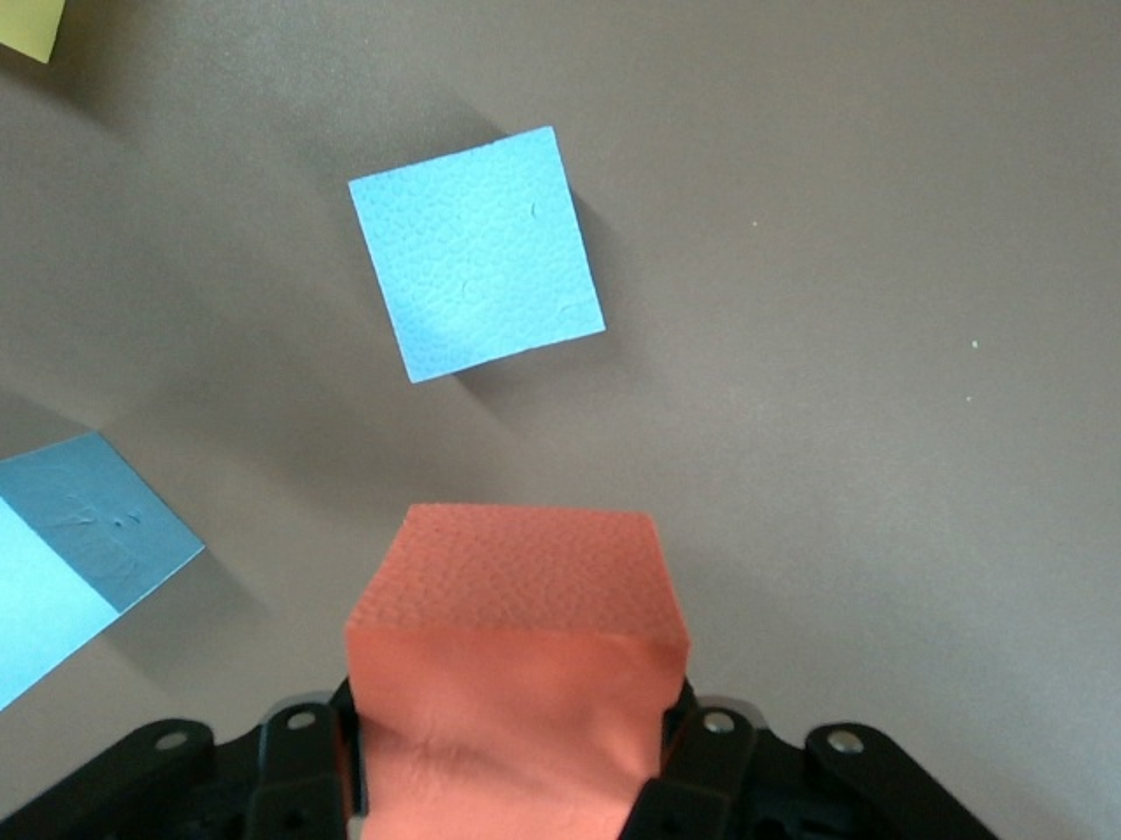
For a two-finger grasp, how wide is the light blue block at (473, 231)? Write numbers in words. -> Six centimetres.
From the camera's point of view, is the light blue block at (473, 231) or the orange block at (519, 639) farther away? -> The light blue block.
